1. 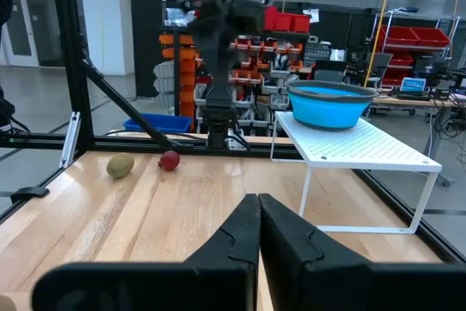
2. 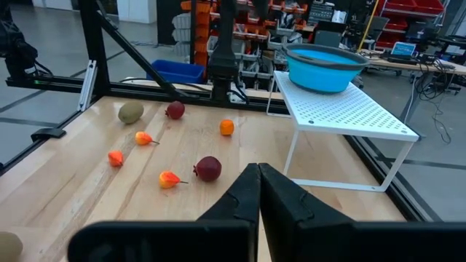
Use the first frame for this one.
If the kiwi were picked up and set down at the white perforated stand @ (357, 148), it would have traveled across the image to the right.
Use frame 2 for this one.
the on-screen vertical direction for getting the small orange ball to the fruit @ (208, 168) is down
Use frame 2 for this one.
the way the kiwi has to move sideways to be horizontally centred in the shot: right.
